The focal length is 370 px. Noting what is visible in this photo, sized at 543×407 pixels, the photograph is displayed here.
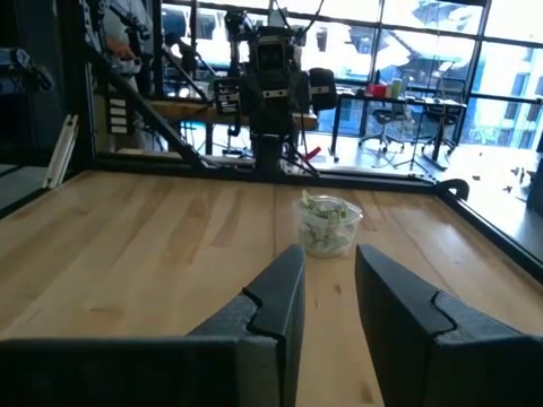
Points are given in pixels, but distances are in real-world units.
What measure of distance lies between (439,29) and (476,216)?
4458 millimetres

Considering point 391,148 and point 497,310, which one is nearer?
point 497,310

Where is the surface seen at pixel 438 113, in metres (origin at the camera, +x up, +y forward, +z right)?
(1.090, 4.286, 2.024)

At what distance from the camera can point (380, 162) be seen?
4046 millimetres

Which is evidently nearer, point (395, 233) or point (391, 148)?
point (395, 233)

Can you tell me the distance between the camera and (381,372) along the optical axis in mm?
83

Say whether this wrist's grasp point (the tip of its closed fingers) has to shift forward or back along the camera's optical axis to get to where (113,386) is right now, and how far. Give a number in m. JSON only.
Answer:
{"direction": "back", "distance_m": 0.072}

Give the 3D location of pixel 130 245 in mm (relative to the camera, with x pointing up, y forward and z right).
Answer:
(-54, 485, -178)

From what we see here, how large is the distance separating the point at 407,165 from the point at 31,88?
12.193 feet

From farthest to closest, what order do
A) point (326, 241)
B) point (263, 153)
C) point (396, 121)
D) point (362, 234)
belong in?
point (396, 121)
point (263, 153)
point (362, 234)
point (326, 241)

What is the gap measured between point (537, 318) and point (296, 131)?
51.8 cm

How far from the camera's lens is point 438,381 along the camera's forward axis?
5.7 cm

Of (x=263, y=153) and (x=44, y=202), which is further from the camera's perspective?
(x=263, y=153)

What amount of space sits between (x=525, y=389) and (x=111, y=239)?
51.7 centimetres

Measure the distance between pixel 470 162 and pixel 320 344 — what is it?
4454mm

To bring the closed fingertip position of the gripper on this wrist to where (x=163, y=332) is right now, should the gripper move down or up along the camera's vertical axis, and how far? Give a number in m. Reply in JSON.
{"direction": "down", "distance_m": 0.099}

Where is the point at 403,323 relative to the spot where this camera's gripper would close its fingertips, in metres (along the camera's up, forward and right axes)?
(-0.006, -0.038, 0.006)

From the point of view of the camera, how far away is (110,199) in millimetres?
627

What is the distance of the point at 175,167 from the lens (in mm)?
760

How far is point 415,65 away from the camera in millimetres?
4312

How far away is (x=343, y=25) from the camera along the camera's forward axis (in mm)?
4277

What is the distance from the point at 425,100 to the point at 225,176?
4.172 m

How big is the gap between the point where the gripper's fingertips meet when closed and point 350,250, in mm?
415

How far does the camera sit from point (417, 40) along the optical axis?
4.241m

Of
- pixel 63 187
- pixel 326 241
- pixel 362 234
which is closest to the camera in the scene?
pixel 326 241

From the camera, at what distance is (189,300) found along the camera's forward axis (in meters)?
0.388

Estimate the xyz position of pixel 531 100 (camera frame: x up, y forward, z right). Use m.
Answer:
(1.270, 4.214, 3.183)
